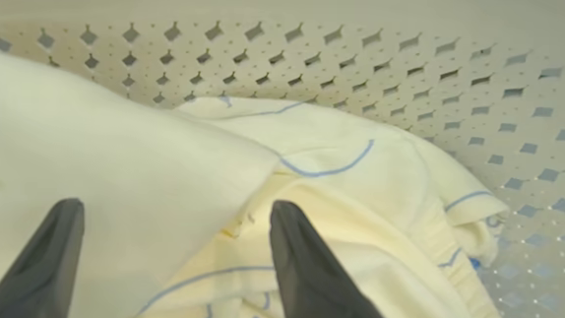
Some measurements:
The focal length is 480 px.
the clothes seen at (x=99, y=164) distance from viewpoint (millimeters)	108
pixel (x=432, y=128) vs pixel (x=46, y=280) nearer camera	pixel (x=46, y=280)
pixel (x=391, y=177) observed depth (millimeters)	184
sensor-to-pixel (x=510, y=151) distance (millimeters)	196
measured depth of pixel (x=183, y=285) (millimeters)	144
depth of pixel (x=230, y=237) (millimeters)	154
